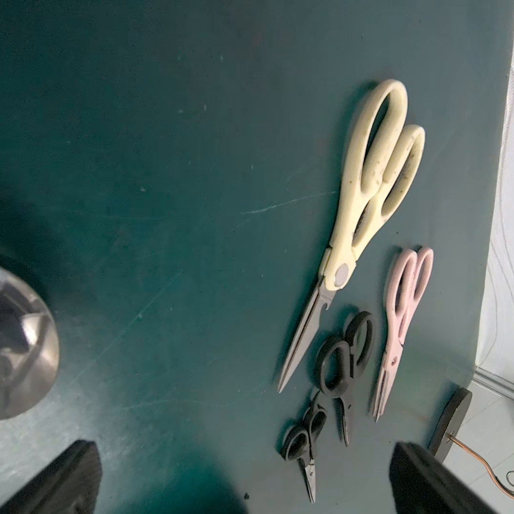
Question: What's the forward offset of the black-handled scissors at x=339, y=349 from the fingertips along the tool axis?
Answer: 14 cm

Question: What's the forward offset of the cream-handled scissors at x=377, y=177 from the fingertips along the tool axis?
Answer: 15 cm

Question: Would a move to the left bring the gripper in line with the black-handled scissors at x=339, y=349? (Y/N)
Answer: N

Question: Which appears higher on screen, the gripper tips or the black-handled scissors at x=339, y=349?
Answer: the black-handled scissors at x=339, y=349

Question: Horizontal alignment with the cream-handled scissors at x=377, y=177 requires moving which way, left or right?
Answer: right

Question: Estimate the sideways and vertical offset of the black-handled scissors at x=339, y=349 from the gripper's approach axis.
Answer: right: 7 cm and down: 7 cm

